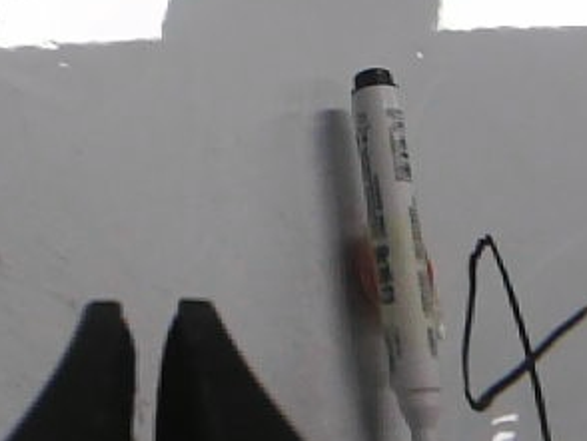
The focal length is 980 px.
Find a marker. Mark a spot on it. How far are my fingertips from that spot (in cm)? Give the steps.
Where the fingertips would meet: pixel (149, 371), depth ≈ 11.6 cm
Marker: pixel (402, 266), depth ≈ 30.5 cm
Ahead = object depth − fingertip depth = 30.5 − 11.6 = 18.9 cm
Right of the fingertips ≈ 7.7 cm
Down from the fingertips ≈ 2.1 cm
Straight-line distance = √(ahead² + right² + down²) = √(18.9² + 7.7² + 2.1²) = 20.5 cm
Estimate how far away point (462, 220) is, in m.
0.34
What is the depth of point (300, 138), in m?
0.32
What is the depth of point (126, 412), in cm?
8.8
